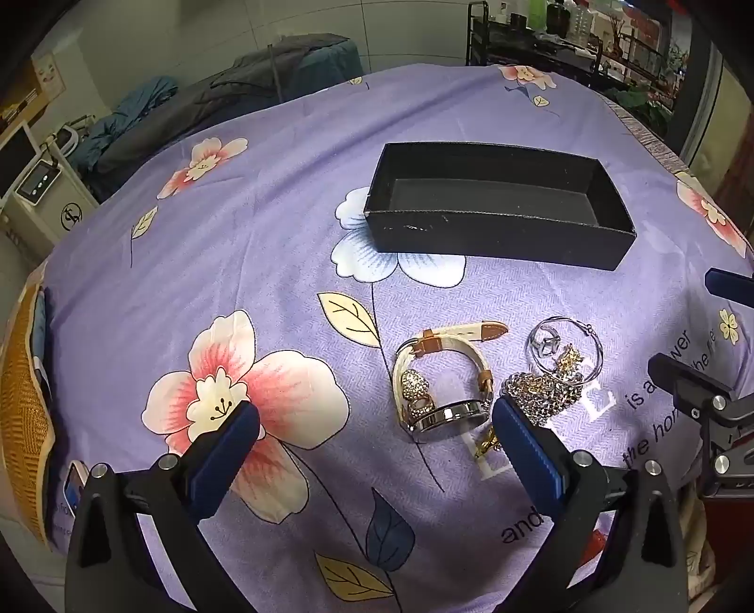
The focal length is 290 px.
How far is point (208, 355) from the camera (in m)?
0.196
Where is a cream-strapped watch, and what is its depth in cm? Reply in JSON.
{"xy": [428, 422], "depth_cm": 13.0}
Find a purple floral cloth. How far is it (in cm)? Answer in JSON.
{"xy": [231, 275], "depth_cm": 23.2}
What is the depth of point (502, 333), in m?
0.167
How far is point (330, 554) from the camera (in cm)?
12.2
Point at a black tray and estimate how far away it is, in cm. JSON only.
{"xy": [464, 199], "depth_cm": 22.6}
